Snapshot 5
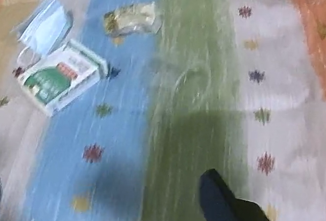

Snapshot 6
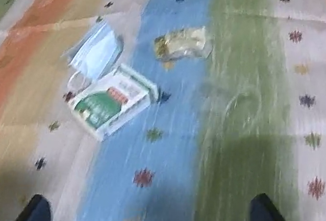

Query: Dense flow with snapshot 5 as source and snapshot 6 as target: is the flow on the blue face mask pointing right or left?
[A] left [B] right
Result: [B]
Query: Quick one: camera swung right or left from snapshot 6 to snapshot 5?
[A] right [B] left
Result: [A]
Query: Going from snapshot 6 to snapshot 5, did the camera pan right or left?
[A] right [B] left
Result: [A]
